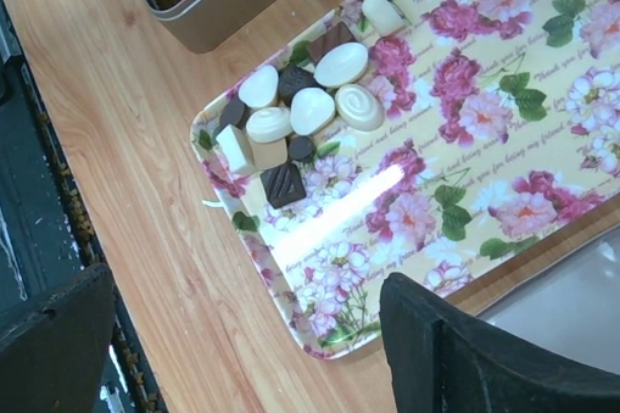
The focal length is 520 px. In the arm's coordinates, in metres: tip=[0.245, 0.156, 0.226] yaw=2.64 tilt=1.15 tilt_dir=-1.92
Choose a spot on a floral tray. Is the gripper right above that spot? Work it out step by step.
Floral tray: pixel (553, 84)
Where the gripper would land: (368, 317)
Offset right in the image: about 0.124 m
Offset up in the image: about 0.140 m
Image right, in the arm's axes = (cos(yaw), sin(yaw)) = (cos(2.64), sin(2.64)) = (-0.877, 0.481)
Image up, in the arm's axes = (-sin(yaw), cos(yaw)) = (-0.481, -0.877)
Move = offset right * image right + offset up * image up = 0.124 * (-0.877, 0.481) + 0.140 * (-0.481, -0.877) = (-0.176, -0.063) m
Target = tip + move = (0.245, 0.156) + (-0.176, -0.063) = (0.069, 0.093) m
Distance to move = sqrt((-0.176)^2 + (-0.063)^2) = 0.187 m
Lined up (within 0.02 m)? 0.187 >= 0.02, so no
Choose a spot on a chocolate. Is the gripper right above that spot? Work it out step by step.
Chocolate: pixel (280, 179)
Where the gripper would land: (368, 317)
Offset right in the image: about -0.054 m
Offset up in the image: about 0.096 m
Image right, in the arm's axes = (cos(yaw), sin(yaw)) = (cos(2.64), sin(2.64)) = (-0.877, 0.481)
Image up, in the arm's axes = (-sin(yaw), cos(yaw)) = (-0.481, -0.877)
Move = offset right * image right + offset up * image up = -0.054 * (-0.877, 0.481) + 0.096 * (-0.481, -0.877) = (0.001, -0.110) m
Target = tip + move = (0.245, 0.156) + (0.001, -0.110) = (0.246, 0.046) m
Distance to move = sqrt(0.001^2 + (-0.110)^2) = 0.110 m
Lined up (within 0.02 m)? 0.110 >= 0.02, so no
